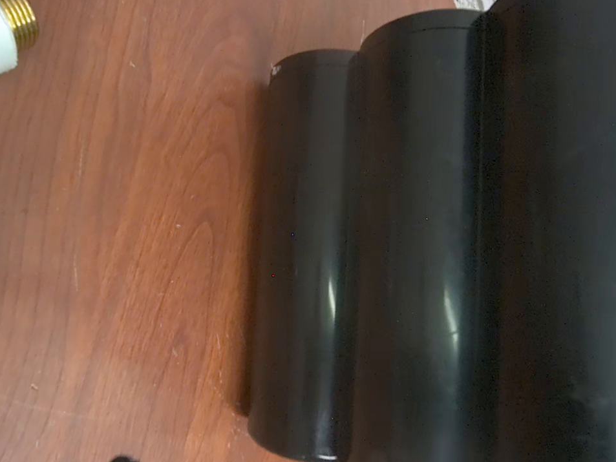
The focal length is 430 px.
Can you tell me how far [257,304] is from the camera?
0.761 ft

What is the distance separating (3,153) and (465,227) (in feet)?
0.591

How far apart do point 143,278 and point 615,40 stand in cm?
19.8

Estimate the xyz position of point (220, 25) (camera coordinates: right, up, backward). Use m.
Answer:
(-0.048, 0.104, -0.229)

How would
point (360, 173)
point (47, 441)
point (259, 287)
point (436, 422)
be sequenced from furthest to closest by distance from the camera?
point (259, 287) → point (360, 173) → point (436, 422) → point (47, 441)

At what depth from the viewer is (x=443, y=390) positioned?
0.601ft

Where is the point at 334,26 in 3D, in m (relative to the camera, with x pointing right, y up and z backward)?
(0.018, 0.142, -0.323)

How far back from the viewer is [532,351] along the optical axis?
16.7 cm

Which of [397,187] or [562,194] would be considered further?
[397,187]

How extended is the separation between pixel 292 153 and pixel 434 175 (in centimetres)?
7.0

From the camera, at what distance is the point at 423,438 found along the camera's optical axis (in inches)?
7.23

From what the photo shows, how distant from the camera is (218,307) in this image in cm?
22.9

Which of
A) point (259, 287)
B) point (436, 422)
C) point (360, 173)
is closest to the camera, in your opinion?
point (436, 422)

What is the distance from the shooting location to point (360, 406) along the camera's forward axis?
0.200 metres

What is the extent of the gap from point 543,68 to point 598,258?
6.6 cm

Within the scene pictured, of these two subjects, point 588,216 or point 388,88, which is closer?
point 588,216

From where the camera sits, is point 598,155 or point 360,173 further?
point 360,173

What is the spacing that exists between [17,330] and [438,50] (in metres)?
0.197

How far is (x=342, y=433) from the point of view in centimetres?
20.9

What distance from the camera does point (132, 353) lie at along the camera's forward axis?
0.186 metres

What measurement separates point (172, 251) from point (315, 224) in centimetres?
7.0

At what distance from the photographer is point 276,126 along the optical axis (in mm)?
229

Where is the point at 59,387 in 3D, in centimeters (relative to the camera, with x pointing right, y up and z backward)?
(-9.8, -5.7, -16.1)
